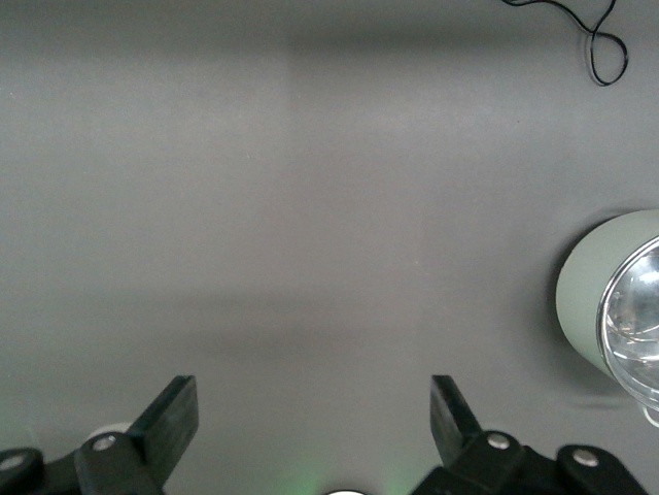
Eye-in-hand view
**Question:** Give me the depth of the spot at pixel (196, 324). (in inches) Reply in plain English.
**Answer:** The range from the camera to the spot at pixel (196, 324) is 26.0 inches.

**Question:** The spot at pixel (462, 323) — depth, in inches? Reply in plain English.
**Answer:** The camera is separated from the spot at pixel (462, 323) by 24.7 inches.

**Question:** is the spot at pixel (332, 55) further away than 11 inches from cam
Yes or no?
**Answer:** yes

